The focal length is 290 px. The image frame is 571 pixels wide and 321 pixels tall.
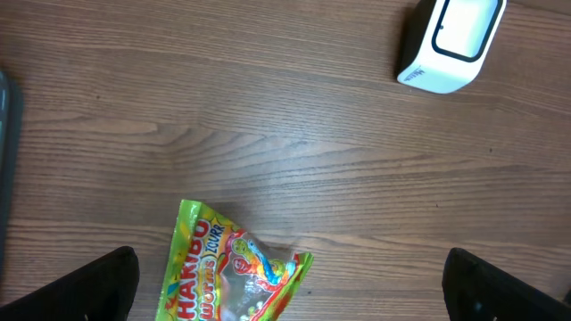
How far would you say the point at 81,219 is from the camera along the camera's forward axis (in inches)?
12.99

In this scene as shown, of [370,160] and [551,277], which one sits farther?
[551,277]

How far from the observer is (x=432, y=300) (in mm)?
410

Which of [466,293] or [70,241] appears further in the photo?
[70,241]

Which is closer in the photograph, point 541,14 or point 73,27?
point 73,27

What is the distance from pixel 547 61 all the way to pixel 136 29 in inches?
24.11

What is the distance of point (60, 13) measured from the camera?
1.094 ft

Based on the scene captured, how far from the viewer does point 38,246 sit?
1.053 feet

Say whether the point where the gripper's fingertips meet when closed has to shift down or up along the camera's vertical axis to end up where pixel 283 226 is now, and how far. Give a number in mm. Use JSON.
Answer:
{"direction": "down", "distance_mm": 49}

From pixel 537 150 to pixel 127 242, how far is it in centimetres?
60.5

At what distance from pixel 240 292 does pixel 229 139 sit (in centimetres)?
17.9

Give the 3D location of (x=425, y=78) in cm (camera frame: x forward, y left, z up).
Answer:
(38.1, -18.2, 11.1)

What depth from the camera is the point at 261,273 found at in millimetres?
315

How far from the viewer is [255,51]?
0.374 metres

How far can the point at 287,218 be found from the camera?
37.5 centimetres

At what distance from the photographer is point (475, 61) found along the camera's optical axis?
1.170ft

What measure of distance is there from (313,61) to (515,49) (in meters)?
0.332

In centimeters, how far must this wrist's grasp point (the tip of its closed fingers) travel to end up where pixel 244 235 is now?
24.9

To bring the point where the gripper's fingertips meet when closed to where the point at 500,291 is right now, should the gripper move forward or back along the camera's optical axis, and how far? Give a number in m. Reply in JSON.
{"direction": "back", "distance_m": 0.026}

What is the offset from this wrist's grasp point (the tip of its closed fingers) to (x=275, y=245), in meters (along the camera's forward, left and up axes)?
(0.276, 0.014, -0.074)

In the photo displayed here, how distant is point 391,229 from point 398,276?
0.220 feet

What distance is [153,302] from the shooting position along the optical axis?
341 millimetres

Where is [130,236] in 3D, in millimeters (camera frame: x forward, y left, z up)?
(339, 184, -88)

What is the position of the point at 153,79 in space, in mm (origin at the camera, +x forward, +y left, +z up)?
(350, 163, 100)

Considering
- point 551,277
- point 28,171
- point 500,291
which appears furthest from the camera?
point 551,277

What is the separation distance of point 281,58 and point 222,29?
0.082 meters

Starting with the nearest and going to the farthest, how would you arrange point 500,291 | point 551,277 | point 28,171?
point 500,291
point 28,171
point 551,277
